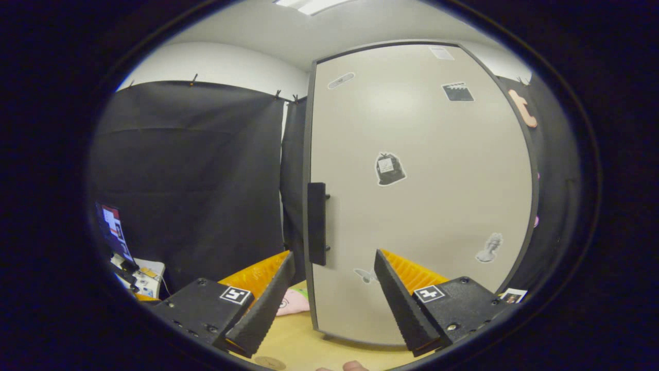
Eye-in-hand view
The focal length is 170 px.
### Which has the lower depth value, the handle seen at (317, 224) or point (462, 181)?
Point (462, 181).

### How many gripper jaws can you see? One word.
Two

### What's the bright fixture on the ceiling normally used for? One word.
Lighting

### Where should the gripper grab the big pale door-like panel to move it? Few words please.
By its black handle

